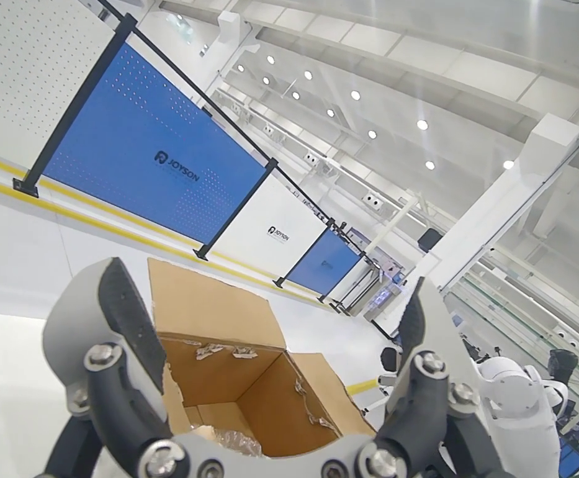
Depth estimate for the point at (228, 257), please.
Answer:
Depth: 3.13 metres.
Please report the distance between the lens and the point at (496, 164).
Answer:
Roughly 7.59 metres.
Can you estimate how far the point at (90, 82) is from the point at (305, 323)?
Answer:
About 3.08 metres apart.
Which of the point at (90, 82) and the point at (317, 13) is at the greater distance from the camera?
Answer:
The point at (317, 13) is farther.
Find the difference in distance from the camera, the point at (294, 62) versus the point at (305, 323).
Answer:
My estimate is 6.18 metres.
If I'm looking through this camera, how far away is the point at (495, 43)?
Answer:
6.45 metres, roughly.
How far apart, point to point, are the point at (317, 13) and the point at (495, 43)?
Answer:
roughly 4.94 metres
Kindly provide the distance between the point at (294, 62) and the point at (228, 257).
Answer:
Roughly 8.89 metres in a straight line.
